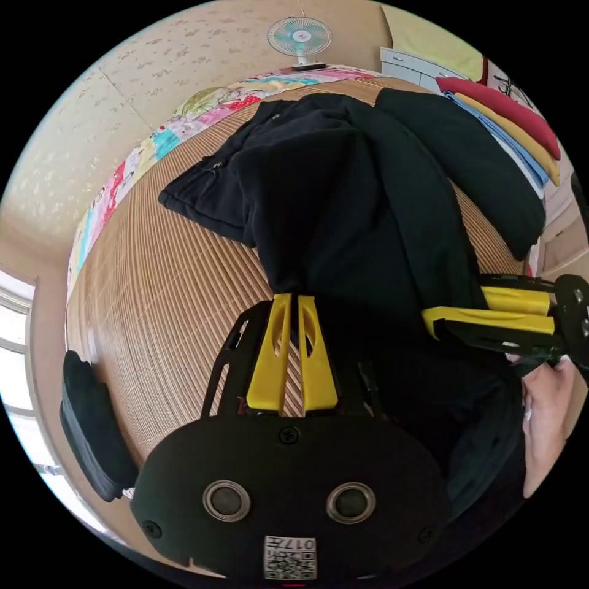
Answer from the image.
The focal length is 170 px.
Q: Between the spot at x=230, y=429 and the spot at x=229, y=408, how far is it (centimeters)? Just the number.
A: 1.2
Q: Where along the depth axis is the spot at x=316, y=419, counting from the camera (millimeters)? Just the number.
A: 50
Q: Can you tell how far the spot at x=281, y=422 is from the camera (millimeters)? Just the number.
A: 49
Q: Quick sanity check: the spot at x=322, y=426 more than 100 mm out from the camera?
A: no
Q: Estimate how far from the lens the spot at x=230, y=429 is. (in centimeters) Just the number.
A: 4.6
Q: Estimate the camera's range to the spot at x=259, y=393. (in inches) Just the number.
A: 2.5
